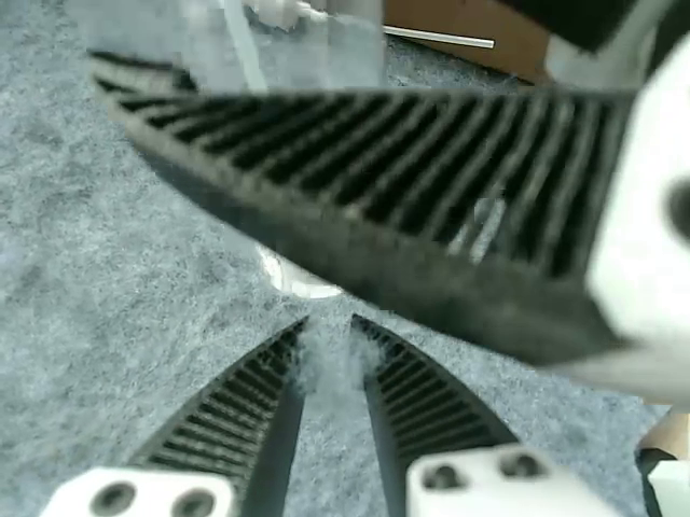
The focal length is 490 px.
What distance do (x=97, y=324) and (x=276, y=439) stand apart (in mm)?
103

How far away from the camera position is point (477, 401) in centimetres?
9.5

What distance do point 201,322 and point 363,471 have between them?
2.98 inches

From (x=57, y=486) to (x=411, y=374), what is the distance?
117 millimetres

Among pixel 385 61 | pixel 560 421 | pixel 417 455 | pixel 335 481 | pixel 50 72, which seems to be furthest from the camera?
pixel 385 61

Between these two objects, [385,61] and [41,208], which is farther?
[385,61]

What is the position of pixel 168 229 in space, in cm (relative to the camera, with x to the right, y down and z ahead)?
(-6.7, -1.0, 18.8)

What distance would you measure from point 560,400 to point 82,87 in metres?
0.232

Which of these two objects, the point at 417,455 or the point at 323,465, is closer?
the point at 417,455

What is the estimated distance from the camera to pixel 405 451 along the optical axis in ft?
0.287

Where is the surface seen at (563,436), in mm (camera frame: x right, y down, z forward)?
(79, 65, 177)

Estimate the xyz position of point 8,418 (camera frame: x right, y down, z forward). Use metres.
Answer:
(-0.105, 0.050, 0.152)

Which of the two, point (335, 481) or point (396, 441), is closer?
point (396, 441)

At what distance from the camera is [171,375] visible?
16.5 centimetres

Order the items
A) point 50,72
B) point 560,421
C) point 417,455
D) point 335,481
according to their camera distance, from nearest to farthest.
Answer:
point 417,455 → point 335,481 → point 560,421 → point 50,72

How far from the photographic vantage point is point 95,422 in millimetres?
155

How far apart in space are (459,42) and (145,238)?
17.4 centimetres

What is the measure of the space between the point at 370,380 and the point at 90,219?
0.435 feet

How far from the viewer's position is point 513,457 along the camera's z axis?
0.259 feet

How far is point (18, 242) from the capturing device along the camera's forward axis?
0.578ft

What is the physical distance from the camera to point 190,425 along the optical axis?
0.090 meters

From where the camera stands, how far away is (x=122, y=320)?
17.1 cm

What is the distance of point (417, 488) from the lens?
7.3 centimetres
